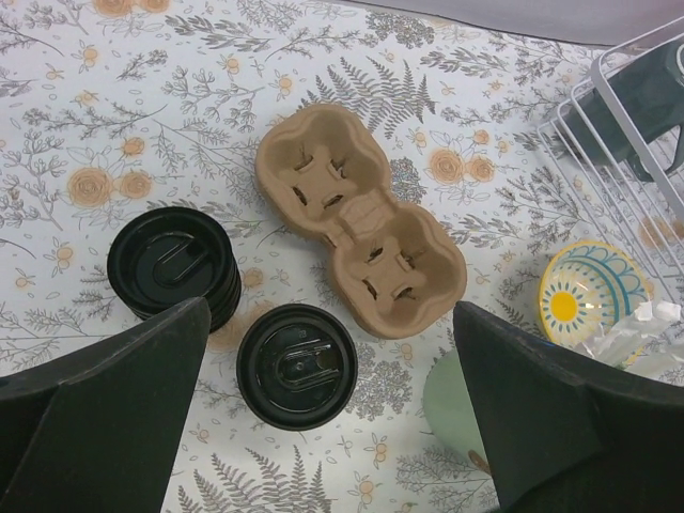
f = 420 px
Project the fingertip-to-small patterned bowl at (592, 288) vector onto the approach axis: how long is it?

roughly 0.179 m

How far do the arm's fingertips sit from the lid at (297, 363)?

roughly 0.156 m

Exercise: find the lateral displacement from the fingertips to the small patterned bowl at (592, 288).

right: 0.275 m

